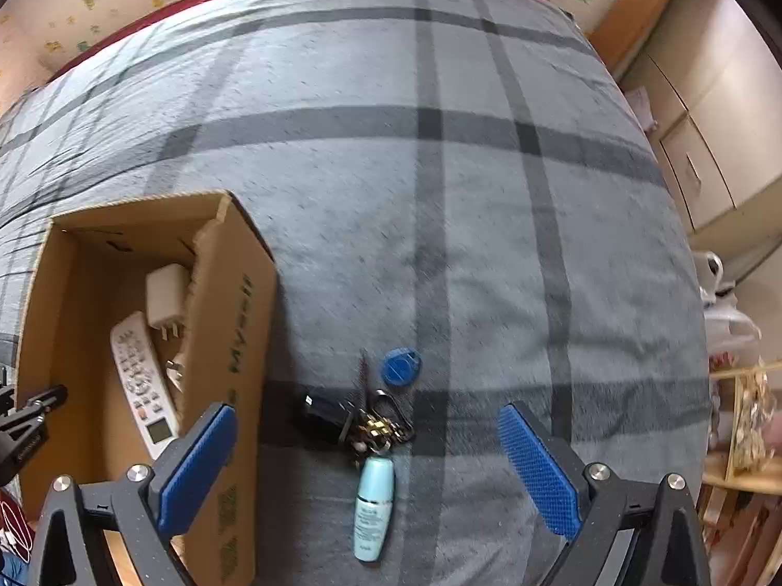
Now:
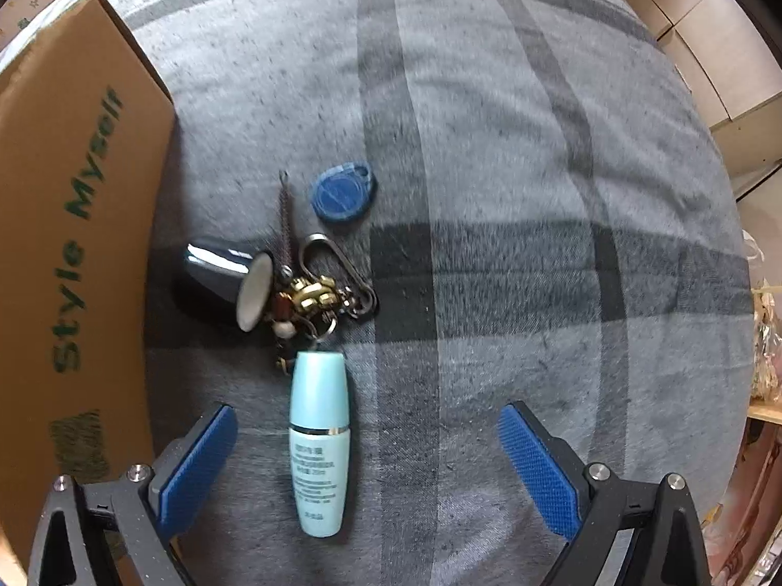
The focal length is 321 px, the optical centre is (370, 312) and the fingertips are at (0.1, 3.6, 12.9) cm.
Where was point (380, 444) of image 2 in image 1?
[407, 510]
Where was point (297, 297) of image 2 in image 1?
[369, 428]
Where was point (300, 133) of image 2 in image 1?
[374, 319]
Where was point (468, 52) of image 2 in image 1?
[493, 247]
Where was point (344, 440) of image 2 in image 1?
[388, 507]
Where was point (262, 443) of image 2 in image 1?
[336, 505]
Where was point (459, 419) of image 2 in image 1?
[453, 499]
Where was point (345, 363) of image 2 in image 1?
[392, 466]
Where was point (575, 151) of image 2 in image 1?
[555, 331]
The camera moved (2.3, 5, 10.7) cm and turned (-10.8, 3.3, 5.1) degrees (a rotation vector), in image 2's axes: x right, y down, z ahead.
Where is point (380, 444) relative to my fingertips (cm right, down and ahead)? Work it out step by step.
Same point in image 1: (407, 510)
Lens distortion: too large to triangulate
Depth by eye ~ 13.8 cm
Right of the camera ~ 0.5 cm
Down from the camera ~ 6.0 cm
From the fingertips = (right, down, depth) - fingertips = (0.5, 6.0, 13.8) - (0.1, 3.6, 12.9) = (0.4, 2.4, 0.9) cm
Between the fingers? no
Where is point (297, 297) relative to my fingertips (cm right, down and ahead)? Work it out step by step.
Same point in image 1: (369, 428)
Lens distortion: too large to triangulate
Depth by eye ~ 13.7 cm
Right of the camera = (x - centre x) * depth / focal length = (297 - 370) * 13.7 / 321 = -3.1 cm
Down from the camera = (y - centre y) * depth / focal length = (297 - 312) * 13.7 / 321 = -0.6 cm
From the fingertips = (right, down, depth) - fingertips = (-3.1, -0.6, 13.7) - (0.1, 3.6, 12.9) = (-3.2, -4.2, 0.8) cm
Between the fingers? no
